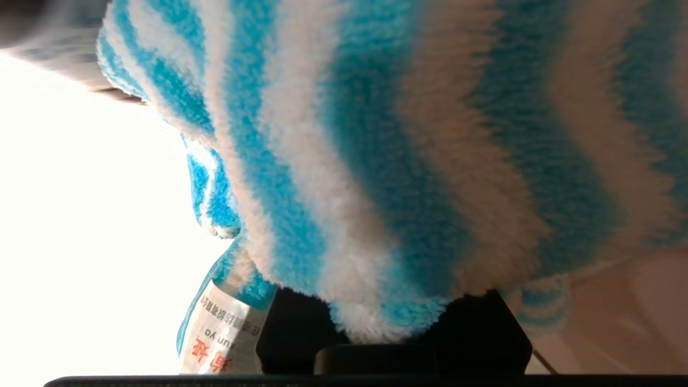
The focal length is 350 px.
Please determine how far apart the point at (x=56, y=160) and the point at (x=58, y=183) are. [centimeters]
approx. 1.7 centimeters
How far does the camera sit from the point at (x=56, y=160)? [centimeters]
approx. 25.4 centimeters
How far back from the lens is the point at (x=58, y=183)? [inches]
approx. 10.2 inches
